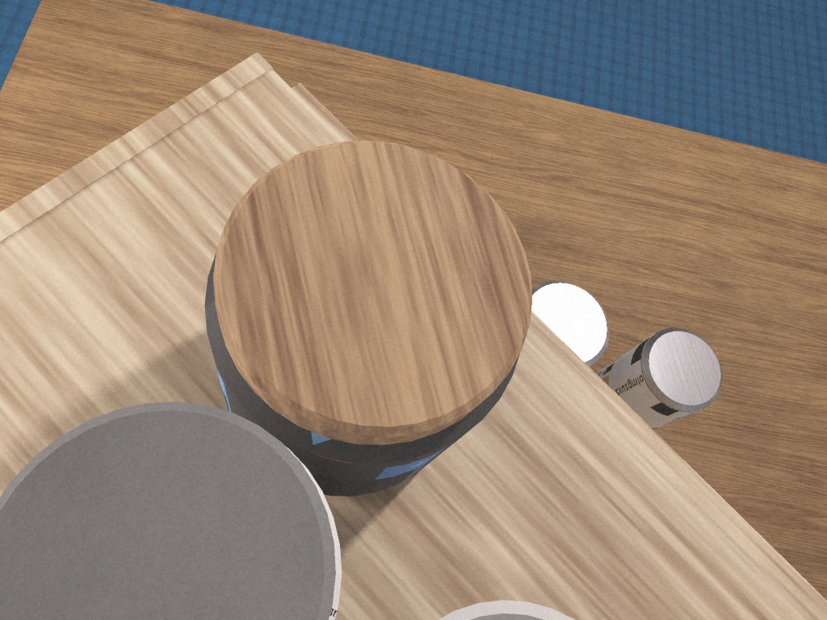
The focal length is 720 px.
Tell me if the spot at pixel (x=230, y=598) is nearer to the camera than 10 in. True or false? true
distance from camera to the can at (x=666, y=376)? I'd say 21.2 in.
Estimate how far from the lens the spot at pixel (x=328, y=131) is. About 12.3 in.
